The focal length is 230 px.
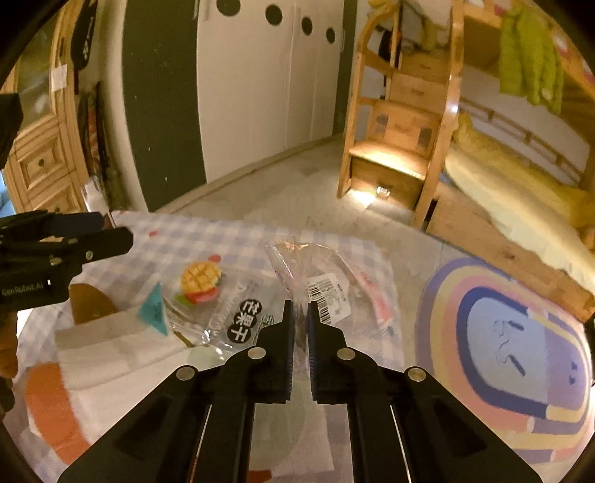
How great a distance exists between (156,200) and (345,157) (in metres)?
0.967

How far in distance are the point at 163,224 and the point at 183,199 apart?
935 mm

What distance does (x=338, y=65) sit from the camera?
160.5 centimetres

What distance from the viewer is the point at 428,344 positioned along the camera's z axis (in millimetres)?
598

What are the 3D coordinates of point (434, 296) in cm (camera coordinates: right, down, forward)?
(49.8, 16.3, 74.1)

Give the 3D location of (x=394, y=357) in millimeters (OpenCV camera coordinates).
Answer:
(82, 92, 175)

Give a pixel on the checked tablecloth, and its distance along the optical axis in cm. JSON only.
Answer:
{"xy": [178, 238], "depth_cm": 25.9}

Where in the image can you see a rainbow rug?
(520, 353)

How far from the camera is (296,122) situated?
5.182ft

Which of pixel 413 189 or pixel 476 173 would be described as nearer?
pixel 476 173

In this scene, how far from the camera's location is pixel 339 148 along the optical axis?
1.991 metres

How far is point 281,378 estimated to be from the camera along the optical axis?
0.069m

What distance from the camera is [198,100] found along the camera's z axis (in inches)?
33.38

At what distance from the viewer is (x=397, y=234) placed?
1.010 meters

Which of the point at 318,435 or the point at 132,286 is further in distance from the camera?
the point at 132,286

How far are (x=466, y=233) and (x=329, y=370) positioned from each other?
1137mm

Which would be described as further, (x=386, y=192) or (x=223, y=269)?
(x=386, y=192)

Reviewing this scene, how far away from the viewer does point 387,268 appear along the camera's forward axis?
0.266m

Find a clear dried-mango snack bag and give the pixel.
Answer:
(222, 297)

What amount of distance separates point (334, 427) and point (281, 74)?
1684mm
